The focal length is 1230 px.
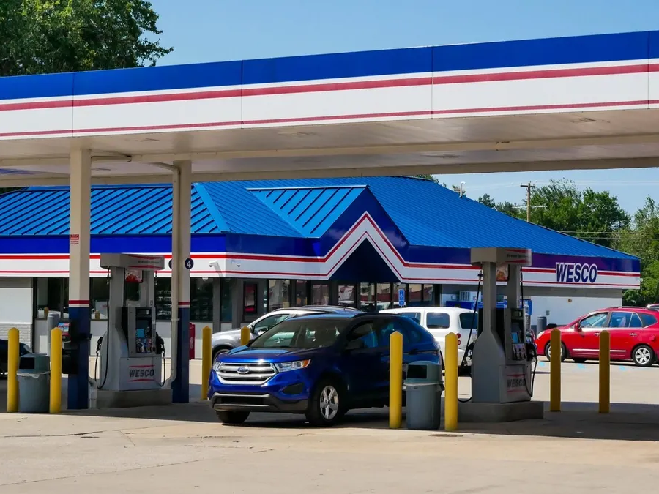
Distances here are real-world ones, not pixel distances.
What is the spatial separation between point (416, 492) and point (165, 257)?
24126 mm

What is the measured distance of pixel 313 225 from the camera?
36.5 metres

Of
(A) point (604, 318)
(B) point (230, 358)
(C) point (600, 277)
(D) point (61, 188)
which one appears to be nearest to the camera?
(B) point (230, 358)

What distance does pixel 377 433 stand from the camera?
621 inches

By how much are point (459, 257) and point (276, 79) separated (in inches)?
1011

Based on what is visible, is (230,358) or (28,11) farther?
(28,11)

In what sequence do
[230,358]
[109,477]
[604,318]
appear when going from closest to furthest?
[109,477] → [230,358] → [604,318]

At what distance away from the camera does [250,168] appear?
22231mm

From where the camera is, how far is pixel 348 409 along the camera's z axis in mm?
17218

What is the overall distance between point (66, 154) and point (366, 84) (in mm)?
6373

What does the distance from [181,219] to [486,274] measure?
5793mm

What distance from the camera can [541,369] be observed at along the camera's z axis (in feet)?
102

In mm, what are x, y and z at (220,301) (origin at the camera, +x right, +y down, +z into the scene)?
(-3041, 1516, 34527)

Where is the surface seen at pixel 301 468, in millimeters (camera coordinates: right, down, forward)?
(-276, 2173, 12066)

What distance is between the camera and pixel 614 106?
14.3 metres

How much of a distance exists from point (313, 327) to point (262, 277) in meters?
16.6

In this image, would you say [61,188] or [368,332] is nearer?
[368,332]

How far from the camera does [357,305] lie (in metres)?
38.1

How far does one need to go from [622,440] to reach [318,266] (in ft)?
70.7

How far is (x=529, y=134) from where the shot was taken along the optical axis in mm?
16733

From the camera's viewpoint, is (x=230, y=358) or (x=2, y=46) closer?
(x=230, y=358)

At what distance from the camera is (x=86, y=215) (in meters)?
19.0

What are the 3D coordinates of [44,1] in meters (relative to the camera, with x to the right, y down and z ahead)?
(-11.46, -9.89, 49.78)
